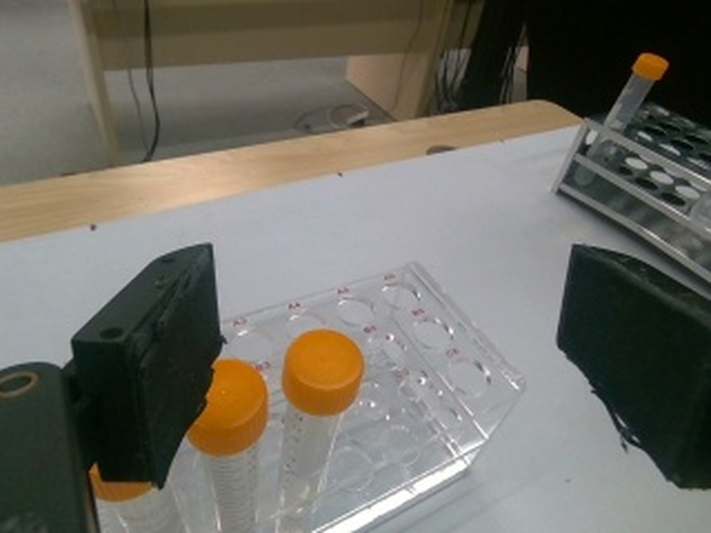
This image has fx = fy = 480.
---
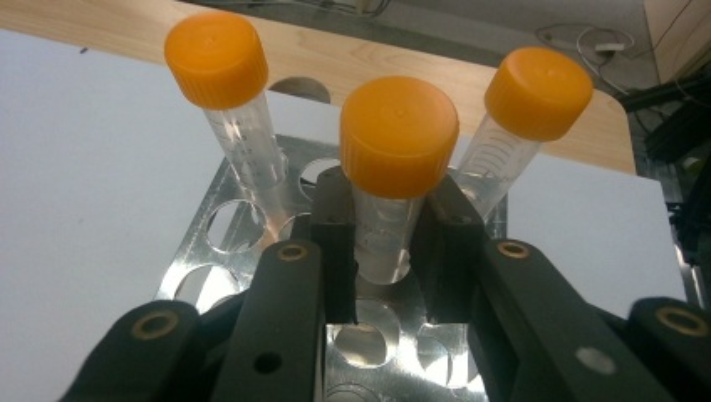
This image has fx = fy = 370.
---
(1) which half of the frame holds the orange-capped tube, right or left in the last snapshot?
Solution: Right
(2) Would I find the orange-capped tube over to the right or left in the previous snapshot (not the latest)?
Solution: Left
